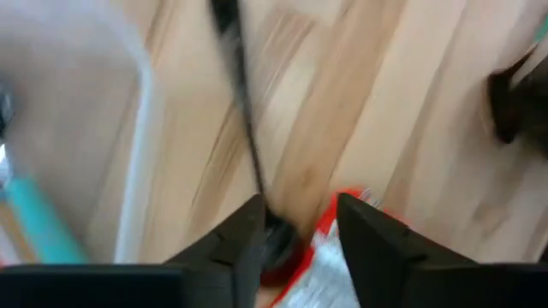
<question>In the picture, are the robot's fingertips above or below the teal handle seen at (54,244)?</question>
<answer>above</answer>
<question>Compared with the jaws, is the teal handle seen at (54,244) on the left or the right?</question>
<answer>left</answer>
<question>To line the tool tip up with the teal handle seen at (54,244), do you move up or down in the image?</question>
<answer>down</answer>
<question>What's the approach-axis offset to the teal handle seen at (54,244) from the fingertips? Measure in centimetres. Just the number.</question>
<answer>3.8</answer>
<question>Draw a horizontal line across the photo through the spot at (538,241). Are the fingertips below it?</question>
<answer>no</answer>
